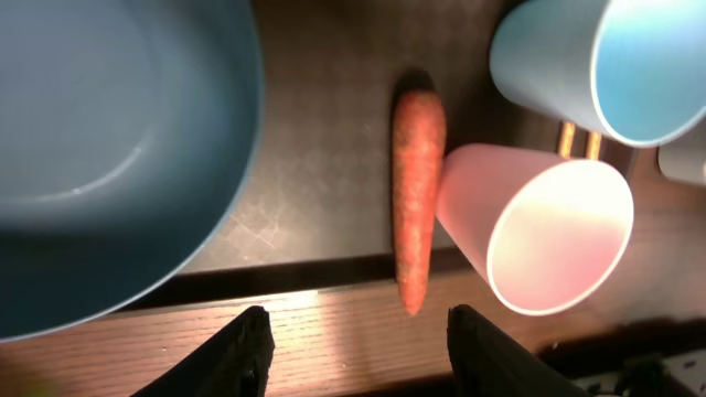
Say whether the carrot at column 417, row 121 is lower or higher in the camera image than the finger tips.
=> The carrot at column 417, row 121 is higher in the camera image.
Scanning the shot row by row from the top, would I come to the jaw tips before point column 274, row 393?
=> Yes.
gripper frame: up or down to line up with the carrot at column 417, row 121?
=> Shift up.
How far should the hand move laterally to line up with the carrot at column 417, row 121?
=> 3.3 centimeters right, more or less.
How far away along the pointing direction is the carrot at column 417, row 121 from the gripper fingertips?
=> 11.4 centimeters along the approach axis.
